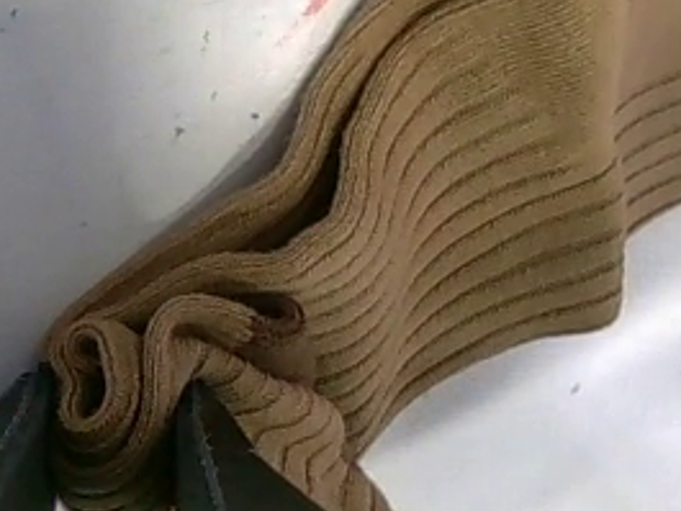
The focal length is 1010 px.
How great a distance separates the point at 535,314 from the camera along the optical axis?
199 mm

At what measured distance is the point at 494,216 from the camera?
0.594 ft

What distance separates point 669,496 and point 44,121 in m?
0.284

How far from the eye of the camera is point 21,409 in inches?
4.77

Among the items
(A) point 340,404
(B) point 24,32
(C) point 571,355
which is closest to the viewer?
(B) point 24,32

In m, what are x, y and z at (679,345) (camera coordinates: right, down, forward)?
(0.089, 0.024, 0.290)

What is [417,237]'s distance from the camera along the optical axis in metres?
0.172

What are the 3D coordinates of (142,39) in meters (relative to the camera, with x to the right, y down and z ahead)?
(-0.026, -0.028, 0.129)

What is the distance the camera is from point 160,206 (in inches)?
5.68

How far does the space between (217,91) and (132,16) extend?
0.019 meters

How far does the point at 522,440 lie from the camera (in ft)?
0.853

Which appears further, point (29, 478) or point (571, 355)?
point (571, 355)

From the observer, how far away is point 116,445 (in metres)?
0.141

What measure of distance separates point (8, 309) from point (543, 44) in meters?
0.091

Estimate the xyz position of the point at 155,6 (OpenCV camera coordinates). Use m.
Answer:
(-0.024, -0.032, 0.127)

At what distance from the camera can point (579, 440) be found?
0.923 feet

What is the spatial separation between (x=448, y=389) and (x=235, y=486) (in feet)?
0.424

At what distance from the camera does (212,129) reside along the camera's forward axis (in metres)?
0.144

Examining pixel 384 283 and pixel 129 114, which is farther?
pixel 384 283

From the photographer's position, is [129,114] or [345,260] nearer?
[129,114]

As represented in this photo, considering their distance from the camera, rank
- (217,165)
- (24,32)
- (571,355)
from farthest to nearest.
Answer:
(571,355), (217,165), (24,32)

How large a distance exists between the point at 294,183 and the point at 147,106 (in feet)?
0.093

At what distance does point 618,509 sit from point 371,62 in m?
0.219
